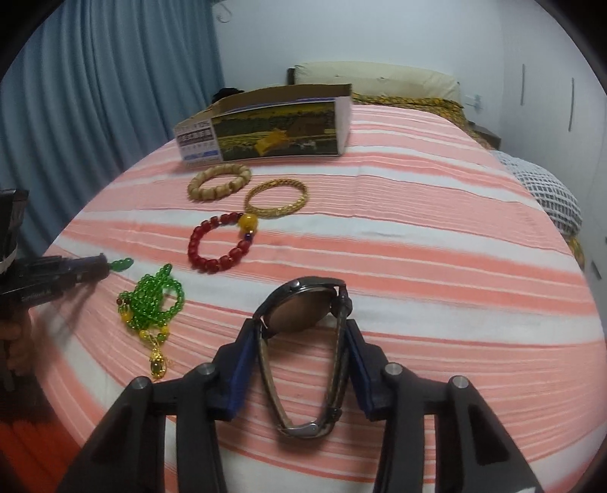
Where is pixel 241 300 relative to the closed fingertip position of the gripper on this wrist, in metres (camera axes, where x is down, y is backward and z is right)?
(-0.011, -0.020, -0.039)

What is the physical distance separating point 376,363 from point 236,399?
0.175 feet

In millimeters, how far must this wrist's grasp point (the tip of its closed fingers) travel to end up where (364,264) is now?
63

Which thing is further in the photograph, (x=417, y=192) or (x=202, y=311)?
(x=417, y=192)

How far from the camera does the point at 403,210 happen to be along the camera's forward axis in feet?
0.644

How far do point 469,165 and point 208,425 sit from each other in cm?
40.5

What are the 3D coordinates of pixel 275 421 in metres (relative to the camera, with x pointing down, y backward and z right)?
(0.078, -0.094, -0.012)

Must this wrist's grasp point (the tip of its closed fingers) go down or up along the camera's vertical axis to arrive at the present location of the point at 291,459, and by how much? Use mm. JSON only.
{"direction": "down", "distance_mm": 56}

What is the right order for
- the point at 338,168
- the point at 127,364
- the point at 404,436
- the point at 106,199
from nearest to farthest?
1. the point at 404,436
2. the point at 127,364
3. the point at 338,168
4. the point at 106,199

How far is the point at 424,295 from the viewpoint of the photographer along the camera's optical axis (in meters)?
0.133

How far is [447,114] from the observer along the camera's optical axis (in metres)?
1.437

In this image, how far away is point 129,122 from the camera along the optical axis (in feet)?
3.403

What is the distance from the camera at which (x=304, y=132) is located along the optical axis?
11.10 inches

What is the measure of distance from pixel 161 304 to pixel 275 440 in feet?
0.411

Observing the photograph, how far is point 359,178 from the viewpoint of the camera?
0.808 feet

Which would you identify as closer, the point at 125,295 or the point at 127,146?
the point at 125,295

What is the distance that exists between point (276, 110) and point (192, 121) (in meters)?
0.215

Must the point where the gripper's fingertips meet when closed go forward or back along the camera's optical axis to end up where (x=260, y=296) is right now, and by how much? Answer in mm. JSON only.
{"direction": "forward", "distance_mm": 20}

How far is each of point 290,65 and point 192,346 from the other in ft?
8.764

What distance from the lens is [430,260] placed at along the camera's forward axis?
15.2 cm

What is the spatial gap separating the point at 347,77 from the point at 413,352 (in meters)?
2.381

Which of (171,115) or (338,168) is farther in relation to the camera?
(171,115)

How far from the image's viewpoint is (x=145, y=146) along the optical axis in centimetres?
126.6

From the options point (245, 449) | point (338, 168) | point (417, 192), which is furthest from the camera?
point (338, 168)

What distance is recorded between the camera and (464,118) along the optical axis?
1.454m

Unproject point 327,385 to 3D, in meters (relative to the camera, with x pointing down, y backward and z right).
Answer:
(0.062, -0.105, 0.014)

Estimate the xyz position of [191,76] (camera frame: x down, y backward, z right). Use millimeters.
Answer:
(-1595, -1363, -930)
